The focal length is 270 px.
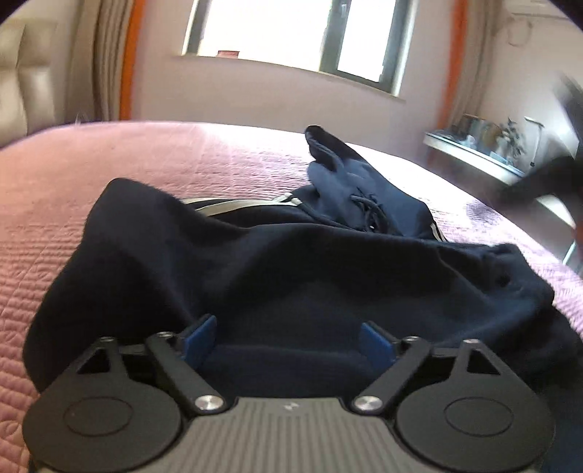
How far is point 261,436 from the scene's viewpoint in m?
0.053

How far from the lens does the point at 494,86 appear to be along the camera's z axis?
1.540m

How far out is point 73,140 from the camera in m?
0.529

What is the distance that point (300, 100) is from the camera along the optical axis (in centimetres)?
167.7

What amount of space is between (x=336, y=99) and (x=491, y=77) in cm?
152.5

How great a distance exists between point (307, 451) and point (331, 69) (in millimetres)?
2158

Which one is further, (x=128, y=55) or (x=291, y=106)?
(x=291, y=106)

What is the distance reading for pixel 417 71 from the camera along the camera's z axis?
5.425 feet

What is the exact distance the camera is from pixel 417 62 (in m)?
1.604

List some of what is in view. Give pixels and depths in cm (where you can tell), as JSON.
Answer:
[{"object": "pink quilted bedspread", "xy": [153, 174], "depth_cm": 35.4}, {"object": "pink bed", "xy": [109, 174], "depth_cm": 33.5}, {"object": "wall shelf", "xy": [483, 159], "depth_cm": 136.2}, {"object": "window", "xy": [291, 32]}]

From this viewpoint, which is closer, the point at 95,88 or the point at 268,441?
the point at 268,441

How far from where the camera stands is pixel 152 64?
1.264m

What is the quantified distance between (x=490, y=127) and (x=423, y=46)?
0.854m

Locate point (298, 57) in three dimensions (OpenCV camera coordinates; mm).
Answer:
(30, -1431, 1559)

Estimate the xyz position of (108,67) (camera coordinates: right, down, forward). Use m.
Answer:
(-1.097, -1.133, 1.030)

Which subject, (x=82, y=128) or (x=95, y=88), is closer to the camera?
(x=82, y=128)

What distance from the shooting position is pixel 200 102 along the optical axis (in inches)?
59.83

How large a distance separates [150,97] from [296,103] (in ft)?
3.287
